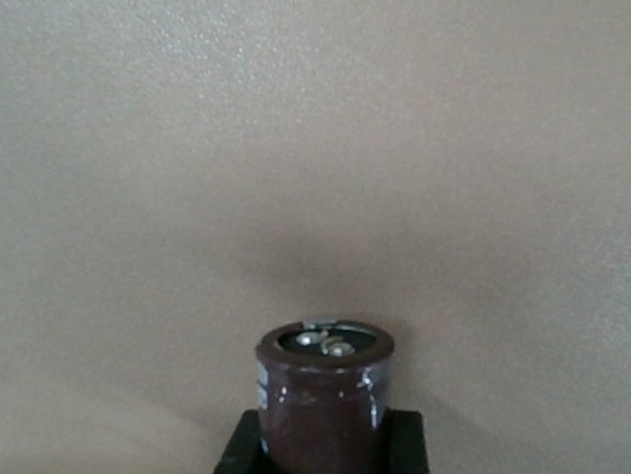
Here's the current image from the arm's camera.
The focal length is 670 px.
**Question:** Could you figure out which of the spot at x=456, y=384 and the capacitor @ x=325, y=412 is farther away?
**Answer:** the spot at x=456, y=384

